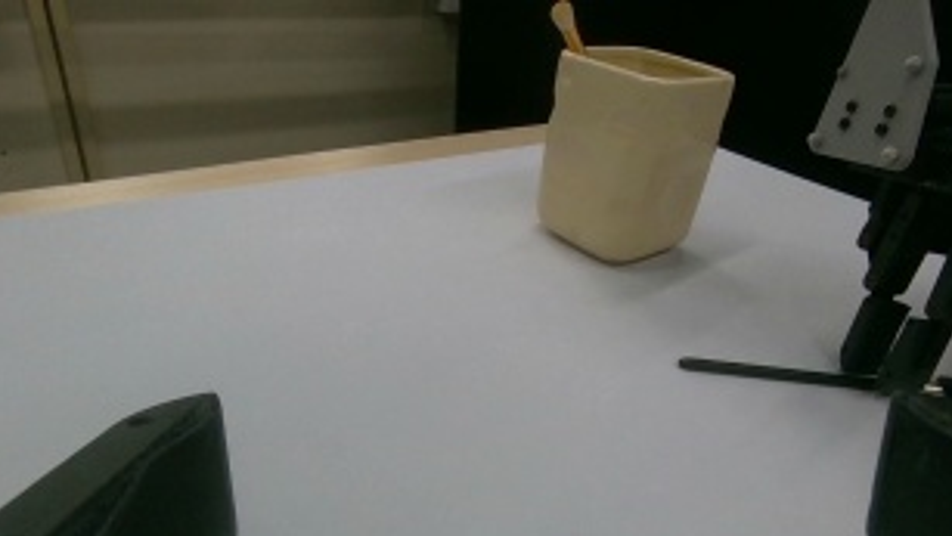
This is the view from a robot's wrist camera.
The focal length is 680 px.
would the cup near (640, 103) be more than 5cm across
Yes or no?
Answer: yes
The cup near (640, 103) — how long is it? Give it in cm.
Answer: I'd say 14.0cm.
